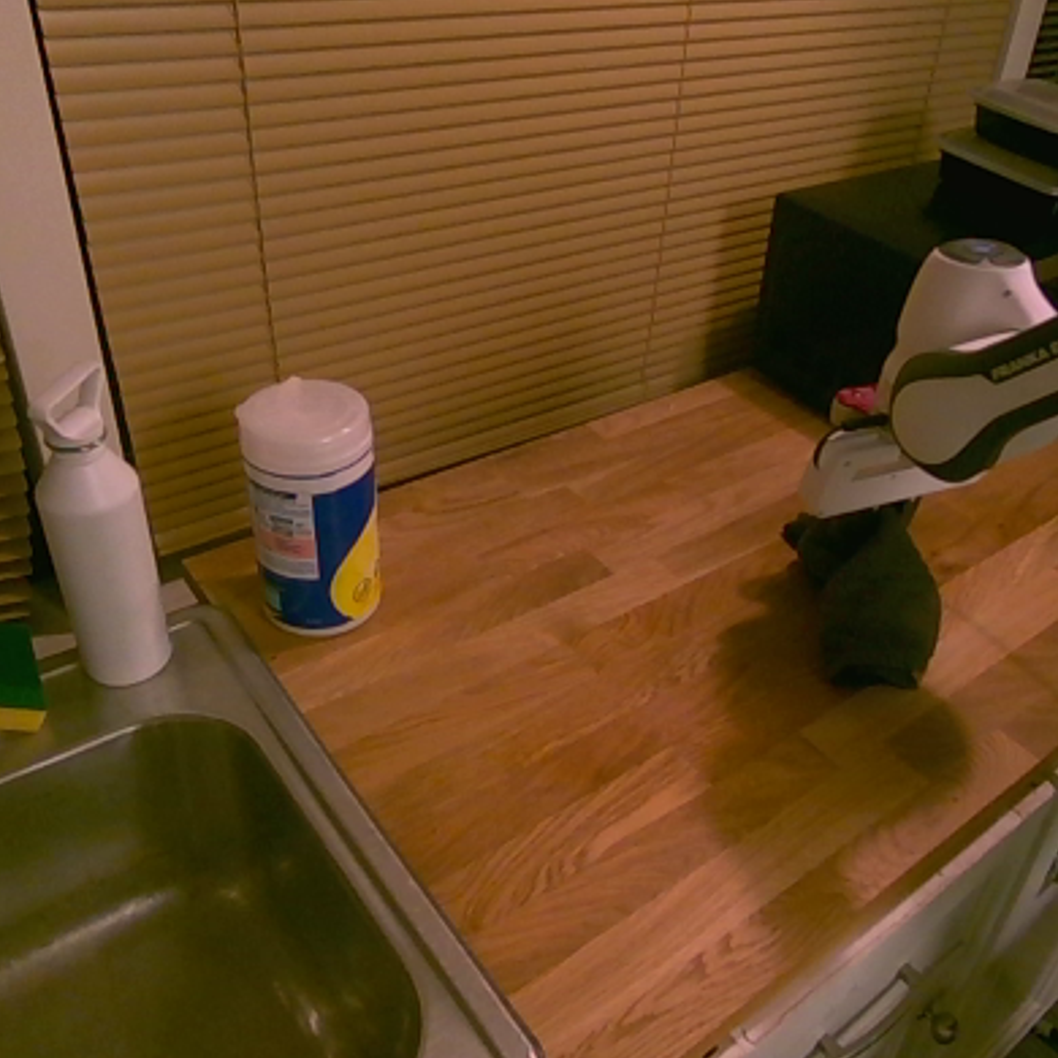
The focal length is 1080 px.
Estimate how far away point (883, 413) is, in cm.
93.1
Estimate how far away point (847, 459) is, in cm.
92.3
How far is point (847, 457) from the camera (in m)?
0.92
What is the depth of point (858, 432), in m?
0.93
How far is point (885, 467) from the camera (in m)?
0.96
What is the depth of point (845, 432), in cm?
91.8
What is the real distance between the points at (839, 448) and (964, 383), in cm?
18.8
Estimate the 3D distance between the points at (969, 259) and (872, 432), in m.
0.17
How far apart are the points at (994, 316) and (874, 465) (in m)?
0.17
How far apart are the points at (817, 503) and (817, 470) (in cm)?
2.9
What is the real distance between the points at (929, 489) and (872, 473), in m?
0.08
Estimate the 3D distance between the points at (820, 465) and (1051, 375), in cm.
26.2
